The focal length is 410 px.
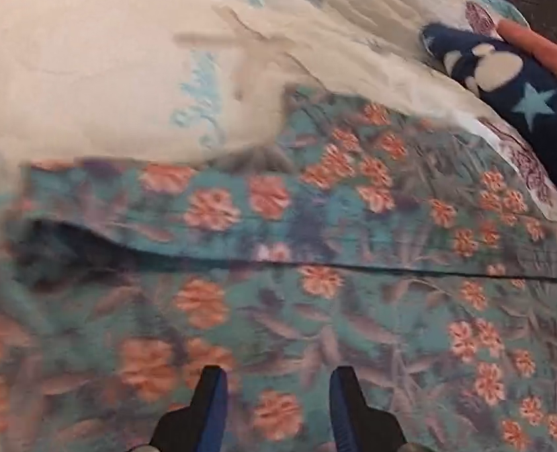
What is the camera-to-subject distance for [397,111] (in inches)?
9.78

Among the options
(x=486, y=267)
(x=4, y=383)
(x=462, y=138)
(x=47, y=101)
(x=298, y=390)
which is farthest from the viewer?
(x=462, y=138)

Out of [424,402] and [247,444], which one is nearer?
[247,444]

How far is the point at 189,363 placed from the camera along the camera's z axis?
0.394ft

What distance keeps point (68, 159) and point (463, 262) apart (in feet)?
0.657

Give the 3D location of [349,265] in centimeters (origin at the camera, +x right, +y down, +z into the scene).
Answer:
(3.0, 1.6, 16.9)

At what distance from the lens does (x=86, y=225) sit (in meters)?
0.127

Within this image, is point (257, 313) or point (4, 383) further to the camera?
point (257, 313)

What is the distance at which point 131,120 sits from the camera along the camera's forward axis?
0.180 metres

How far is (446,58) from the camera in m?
0.474

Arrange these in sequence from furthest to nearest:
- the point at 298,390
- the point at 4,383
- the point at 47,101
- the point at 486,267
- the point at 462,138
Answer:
1. the point at 462,138
2. the point at 486,267
3. the point at 47,101
4. the point at 298,390
5. the point at 4,383

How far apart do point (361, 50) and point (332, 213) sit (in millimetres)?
189

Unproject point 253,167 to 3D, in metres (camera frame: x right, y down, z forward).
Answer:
(-0.011, -0.025, 0.173)

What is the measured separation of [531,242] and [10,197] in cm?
29.9

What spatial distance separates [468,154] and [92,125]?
0.779 feet

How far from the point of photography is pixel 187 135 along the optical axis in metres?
0.185

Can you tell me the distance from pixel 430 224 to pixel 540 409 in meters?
0.117

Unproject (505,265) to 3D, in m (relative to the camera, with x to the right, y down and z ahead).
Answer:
(0.137, 0.020, 0.217)

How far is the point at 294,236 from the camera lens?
0.539ft

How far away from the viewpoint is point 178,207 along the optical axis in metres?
0.147

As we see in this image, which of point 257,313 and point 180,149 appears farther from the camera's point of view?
point 180,149

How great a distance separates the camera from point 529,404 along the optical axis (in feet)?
0.531

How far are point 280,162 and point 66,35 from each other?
162mm
